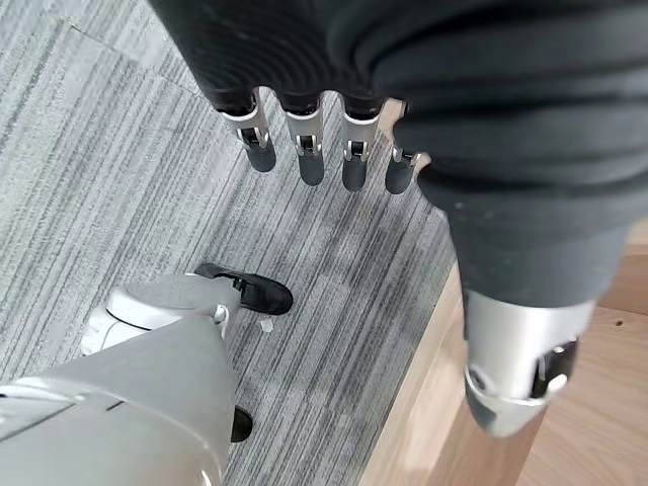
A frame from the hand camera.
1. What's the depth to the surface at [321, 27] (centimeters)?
The depth is 6.1 cm.
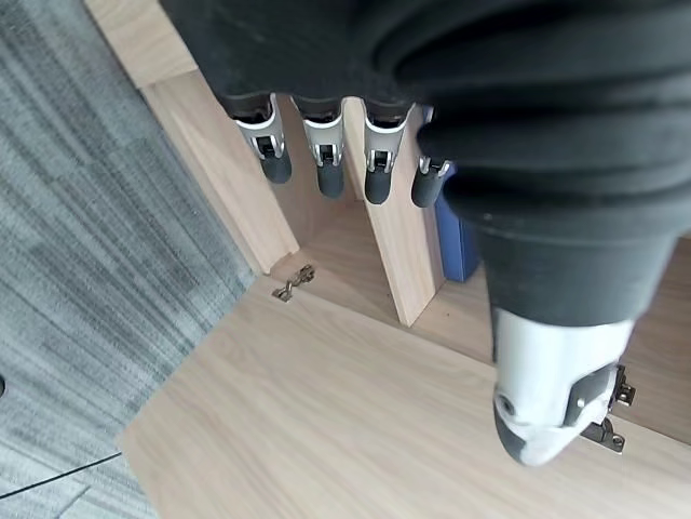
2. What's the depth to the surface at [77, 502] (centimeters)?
The depth is 65.9 cm.
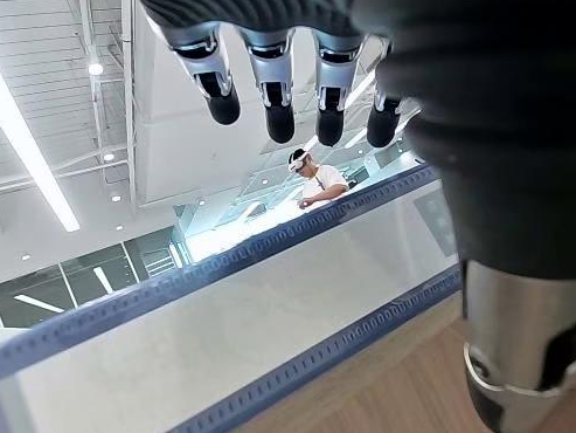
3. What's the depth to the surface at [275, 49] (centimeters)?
The depth is 14.3 cm.
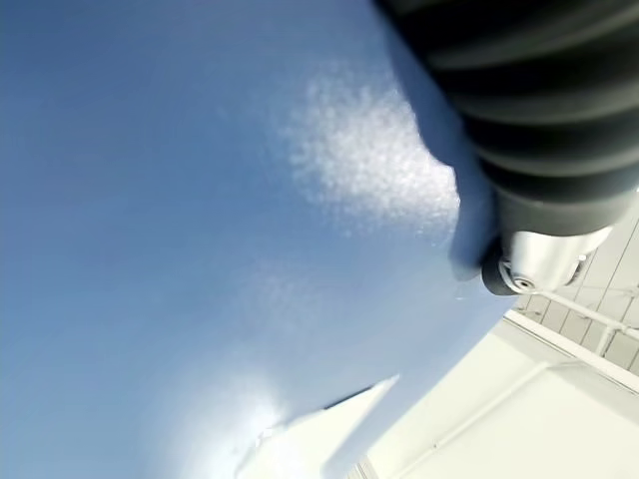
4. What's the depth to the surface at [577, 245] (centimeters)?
The depth is 9.3 cm.
